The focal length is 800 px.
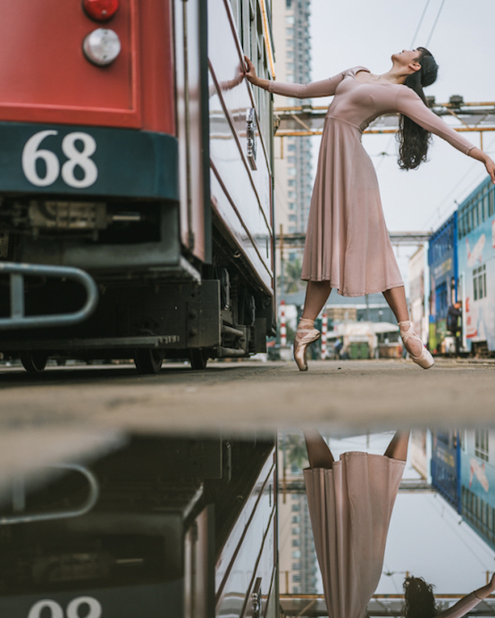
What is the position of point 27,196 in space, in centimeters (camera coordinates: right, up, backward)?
(-85, 43, -311)

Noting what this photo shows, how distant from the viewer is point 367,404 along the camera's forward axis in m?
2.45

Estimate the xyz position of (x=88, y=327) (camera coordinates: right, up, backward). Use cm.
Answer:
(-91, -11, -459)

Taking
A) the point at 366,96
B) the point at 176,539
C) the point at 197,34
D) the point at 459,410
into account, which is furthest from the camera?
the point at 366,96

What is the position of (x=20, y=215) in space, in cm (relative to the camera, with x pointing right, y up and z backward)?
(-89, 37, -318)

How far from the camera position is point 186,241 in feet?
10.8

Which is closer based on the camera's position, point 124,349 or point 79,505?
point 79,505

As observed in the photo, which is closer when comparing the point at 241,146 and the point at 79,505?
the point at 79,505

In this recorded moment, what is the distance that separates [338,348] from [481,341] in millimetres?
14527

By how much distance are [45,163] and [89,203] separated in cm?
24

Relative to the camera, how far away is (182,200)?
10.7ft

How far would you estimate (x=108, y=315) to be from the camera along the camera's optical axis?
451 centimetres

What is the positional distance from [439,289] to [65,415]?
27.0 m

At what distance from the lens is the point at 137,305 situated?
14.9 ft

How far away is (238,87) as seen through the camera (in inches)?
205

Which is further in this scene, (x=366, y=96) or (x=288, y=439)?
(x=366, y=96)

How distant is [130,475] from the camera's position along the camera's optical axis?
1393 mm

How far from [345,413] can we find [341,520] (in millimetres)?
1128

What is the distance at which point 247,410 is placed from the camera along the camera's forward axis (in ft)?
7.73

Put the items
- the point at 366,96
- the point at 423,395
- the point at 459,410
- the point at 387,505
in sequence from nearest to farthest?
the point at 387,505
the point at 459,410
the point at 423,395
the point at 366,96

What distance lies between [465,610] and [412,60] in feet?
16.6

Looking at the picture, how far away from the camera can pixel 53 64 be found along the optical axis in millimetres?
3197

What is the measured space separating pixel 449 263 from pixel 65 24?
22903 mm
